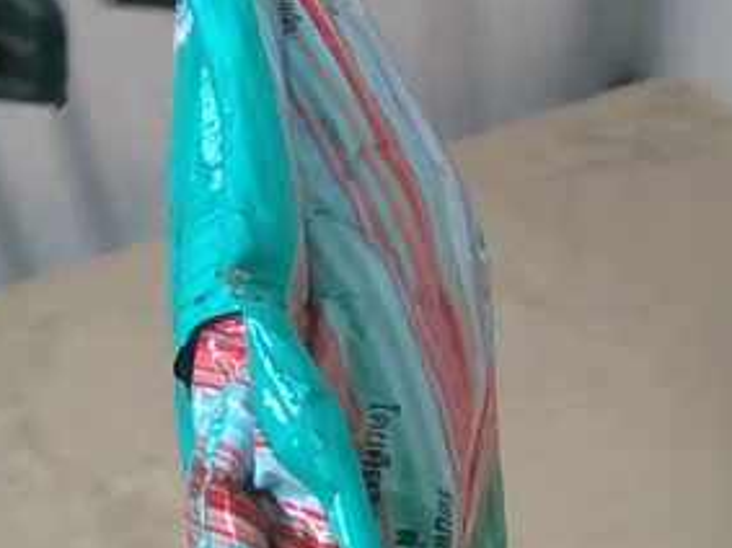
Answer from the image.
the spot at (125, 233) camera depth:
0.842 meters
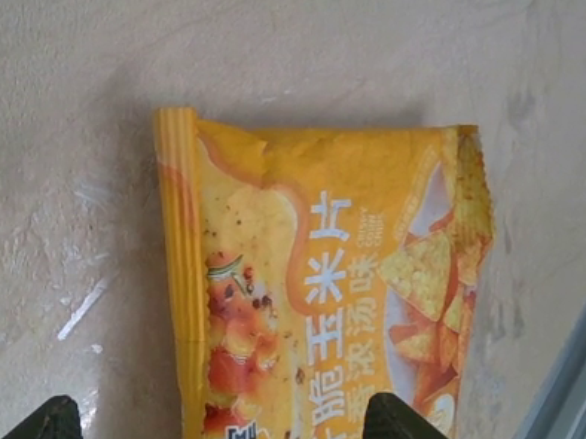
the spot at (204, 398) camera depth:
0.146 meters
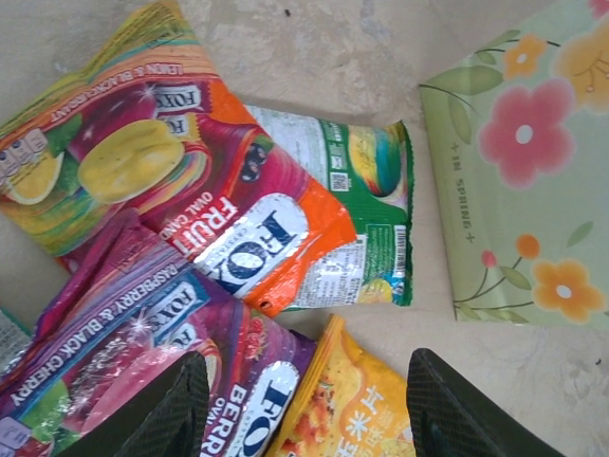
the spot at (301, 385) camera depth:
0.244 meters
